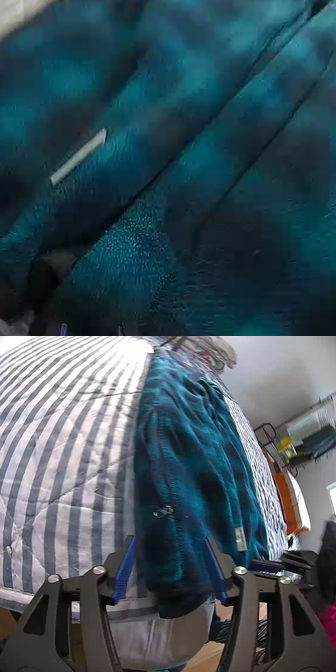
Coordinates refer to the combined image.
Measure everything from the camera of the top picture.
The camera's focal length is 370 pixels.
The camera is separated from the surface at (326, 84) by 7.4in.
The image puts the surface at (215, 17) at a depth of 8.5in.
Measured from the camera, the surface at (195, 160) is 6.4in away.
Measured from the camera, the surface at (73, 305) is 5.0in away.
